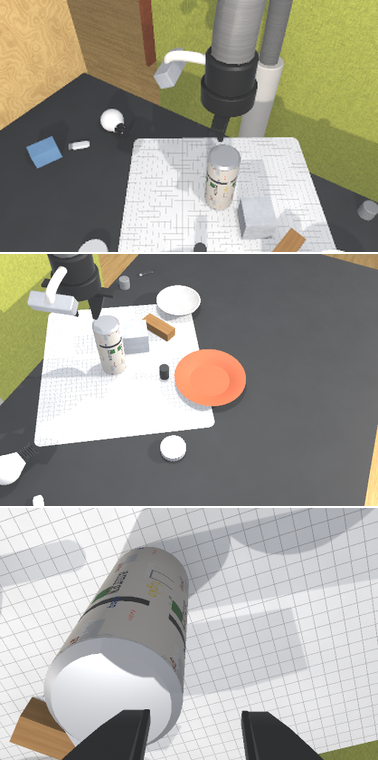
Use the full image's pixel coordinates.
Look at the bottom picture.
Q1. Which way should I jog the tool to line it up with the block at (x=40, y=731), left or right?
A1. Left

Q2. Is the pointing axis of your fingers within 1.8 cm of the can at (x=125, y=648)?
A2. No

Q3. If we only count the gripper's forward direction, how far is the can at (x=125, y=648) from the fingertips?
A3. 2.0 cm

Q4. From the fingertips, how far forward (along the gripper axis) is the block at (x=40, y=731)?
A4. 12.9 cm

